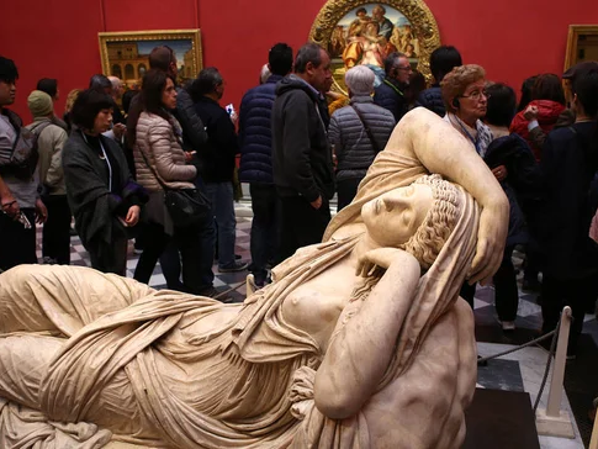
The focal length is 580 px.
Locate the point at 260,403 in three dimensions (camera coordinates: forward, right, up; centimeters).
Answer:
(203, -13, -63)

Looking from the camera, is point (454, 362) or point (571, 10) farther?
point (571, 10)

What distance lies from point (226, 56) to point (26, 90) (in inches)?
129

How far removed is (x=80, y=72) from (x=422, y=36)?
198 inches

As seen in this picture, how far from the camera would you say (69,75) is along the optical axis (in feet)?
28.7

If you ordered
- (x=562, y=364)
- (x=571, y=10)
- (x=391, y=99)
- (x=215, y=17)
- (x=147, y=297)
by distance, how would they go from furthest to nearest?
(x=215, y=17), (x=571, y=10), (x=391, y=99), (x=562, y=364), (x=147, y=297)

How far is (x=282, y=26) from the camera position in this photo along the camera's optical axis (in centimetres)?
787

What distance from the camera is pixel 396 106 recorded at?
4947mm

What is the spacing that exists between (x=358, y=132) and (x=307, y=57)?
2.38ft

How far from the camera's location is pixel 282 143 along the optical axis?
3.95 m

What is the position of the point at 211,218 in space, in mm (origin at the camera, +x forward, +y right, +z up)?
(4626, -701, 44)

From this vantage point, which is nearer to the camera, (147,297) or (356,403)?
(356,403)

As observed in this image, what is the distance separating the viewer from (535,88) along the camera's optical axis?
171 inches

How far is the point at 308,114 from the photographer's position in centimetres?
377

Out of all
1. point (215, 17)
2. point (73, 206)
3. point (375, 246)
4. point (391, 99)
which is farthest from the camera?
point (215, 17)

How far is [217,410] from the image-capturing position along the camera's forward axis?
2039 millimetres

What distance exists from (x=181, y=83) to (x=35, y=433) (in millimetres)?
6758

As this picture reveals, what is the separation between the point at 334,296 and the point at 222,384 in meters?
0.53

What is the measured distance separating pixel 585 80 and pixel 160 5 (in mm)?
6525

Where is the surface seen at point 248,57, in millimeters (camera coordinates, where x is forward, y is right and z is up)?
(8064, -706, 2334)

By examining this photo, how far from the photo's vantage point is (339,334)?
161 centimetres

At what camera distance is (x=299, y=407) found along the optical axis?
5.44ft

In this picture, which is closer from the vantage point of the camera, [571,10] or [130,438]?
[130,438]
